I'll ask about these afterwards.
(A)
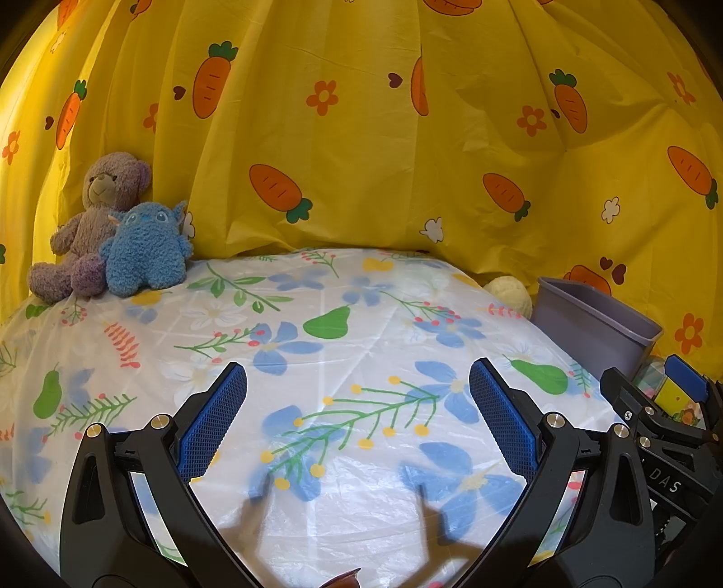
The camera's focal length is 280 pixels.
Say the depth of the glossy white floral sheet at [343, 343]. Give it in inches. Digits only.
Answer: 12.8
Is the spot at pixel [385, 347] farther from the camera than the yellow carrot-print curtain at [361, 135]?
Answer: no
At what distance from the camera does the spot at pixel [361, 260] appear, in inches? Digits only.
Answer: 21.7
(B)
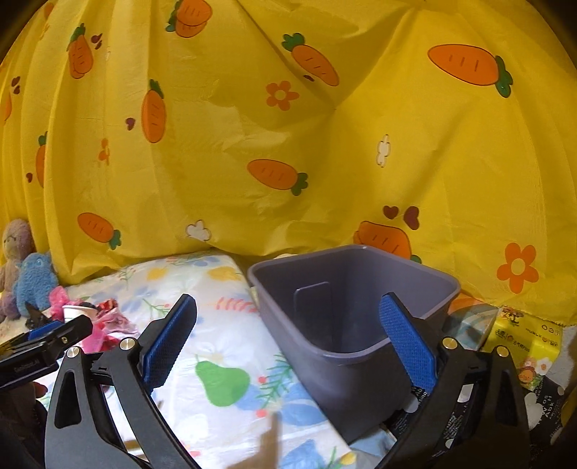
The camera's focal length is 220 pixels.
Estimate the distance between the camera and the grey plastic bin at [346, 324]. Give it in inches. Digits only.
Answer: 16.8
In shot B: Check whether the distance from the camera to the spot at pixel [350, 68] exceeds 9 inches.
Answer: yes
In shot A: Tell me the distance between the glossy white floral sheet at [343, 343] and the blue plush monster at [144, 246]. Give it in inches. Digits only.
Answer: 15.4
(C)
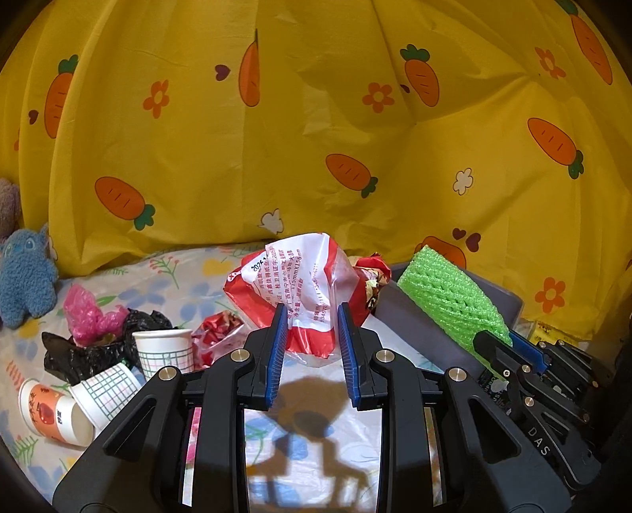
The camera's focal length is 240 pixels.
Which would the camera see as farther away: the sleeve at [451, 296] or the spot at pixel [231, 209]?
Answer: spot at pixel [231, 209]
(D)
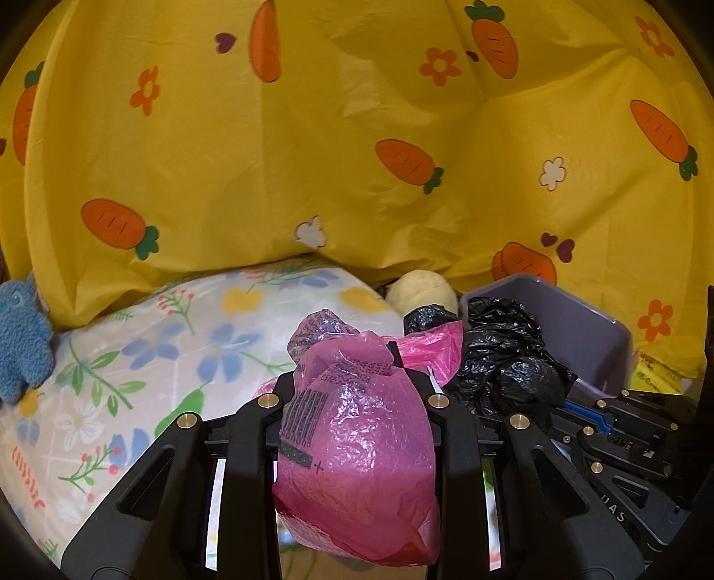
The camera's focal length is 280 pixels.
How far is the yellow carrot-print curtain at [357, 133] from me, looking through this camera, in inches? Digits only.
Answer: 17.3
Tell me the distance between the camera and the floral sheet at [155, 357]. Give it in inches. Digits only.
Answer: 11.3
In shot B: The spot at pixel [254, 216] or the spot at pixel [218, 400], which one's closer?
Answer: spot at pixel [218, 400]
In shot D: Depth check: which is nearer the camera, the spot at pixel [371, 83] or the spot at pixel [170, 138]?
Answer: spot at pixel [170, 138]
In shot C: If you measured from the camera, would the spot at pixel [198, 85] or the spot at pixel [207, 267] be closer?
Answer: spot at pixel [198, 85]
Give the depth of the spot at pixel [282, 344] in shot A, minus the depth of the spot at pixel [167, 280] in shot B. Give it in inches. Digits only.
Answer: -4.9
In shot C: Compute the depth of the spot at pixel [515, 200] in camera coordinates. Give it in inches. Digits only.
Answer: 15.5
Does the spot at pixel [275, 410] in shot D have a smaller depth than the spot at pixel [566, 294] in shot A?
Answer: yes
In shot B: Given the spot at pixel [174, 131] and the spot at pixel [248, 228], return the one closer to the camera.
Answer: spot at pixel [174, 131]
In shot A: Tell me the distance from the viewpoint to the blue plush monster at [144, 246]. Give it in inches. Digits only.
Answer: 14.9
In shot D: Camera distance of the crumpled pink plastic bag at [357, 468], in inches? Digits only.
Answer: 2.4
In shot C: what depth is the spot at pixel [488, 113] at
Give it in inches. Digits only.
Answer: 15.0
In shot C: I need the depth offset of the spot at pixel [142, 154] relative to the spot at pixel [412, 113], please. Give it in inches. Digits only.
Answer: -6.7
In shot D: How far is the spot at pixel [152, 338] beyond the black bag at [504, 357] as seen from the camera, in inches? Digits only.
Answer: 6.9
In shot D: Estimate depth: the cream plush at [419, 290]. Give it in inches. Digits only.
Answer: 18.3
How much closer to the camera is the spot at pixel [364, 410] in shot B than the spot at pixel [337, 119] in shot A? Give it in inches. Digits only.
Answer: 11.6
